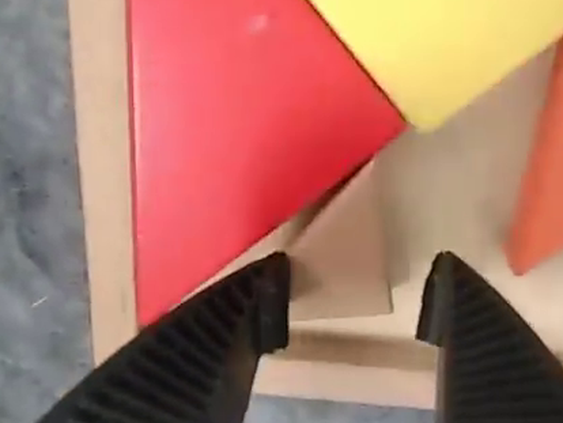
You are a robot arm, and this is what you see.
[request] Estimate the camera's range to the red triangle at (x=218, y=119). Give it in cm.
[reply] about 10.8cm
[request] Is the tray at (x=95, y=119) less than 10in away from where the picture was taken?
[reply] yes
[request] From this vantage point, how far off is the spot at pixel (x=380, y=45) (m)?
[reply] about 0.101m
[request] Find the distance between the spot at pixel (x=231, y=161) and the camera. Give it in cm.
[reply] about 11.2cm
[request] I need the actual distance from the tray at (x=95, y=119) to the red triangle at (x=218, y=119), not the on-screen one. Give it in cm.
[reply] about 2.2cm
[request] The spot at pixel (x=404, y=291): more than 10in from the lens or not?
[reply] no
